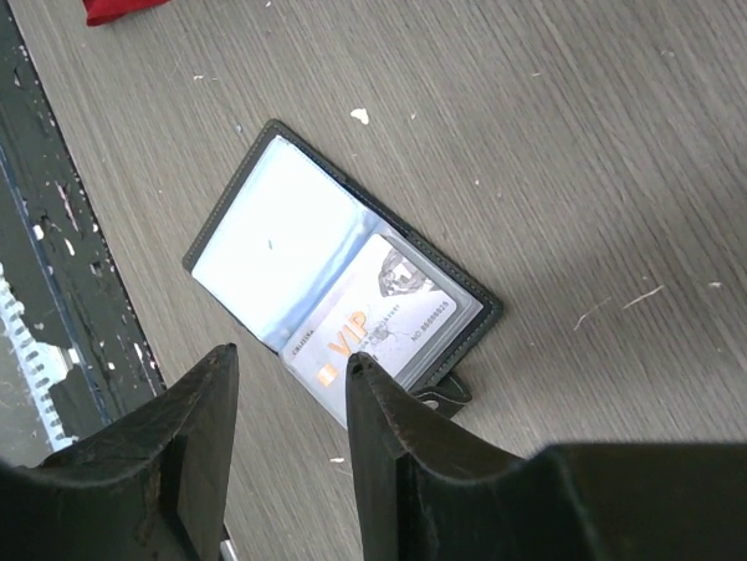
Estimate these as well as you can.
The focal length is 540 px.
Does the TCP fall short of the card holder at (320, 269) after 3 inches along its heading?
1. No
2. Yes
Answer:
2
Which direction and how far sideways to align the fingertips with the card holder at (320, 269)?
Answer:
right by 0.5 inches
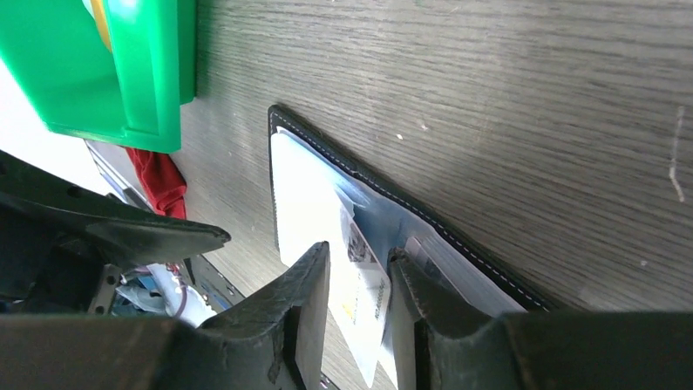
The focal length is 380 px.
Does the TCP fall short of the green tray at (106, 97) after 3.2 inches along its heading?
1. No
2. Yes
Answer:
2
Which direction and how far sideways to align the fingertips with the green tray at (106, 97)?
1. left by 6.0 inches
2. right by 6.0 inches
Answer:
1
